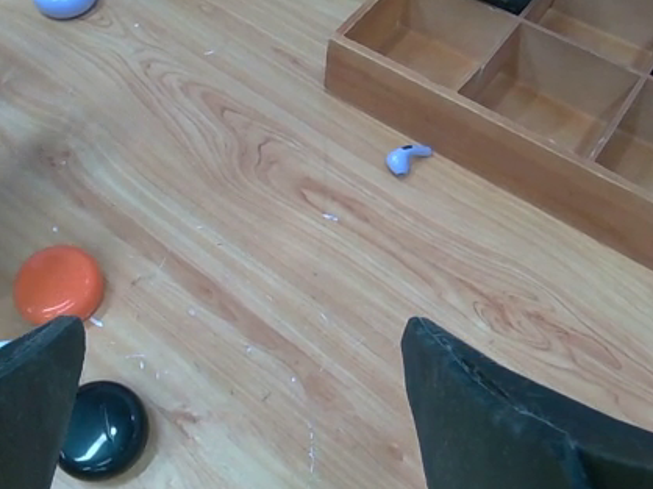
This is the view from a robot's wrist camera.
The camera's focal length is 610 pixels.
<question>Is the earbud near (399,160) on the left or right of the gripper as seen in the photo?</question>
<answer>right</answer>
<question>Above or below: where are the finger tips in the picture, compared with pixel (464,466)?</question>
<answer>above</answer>
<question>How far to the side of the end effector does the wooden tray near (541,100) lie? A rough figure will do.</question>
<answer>right: 195 millimeters</answer>
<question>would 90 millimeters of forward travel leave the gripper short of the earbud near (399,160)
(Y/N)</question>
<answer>Y</answer>
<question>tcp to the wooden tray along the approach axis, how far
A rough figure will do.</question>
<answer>268 millimeters</answer>
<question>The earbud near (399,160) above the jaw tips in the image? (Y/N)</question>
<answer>Y</answer>
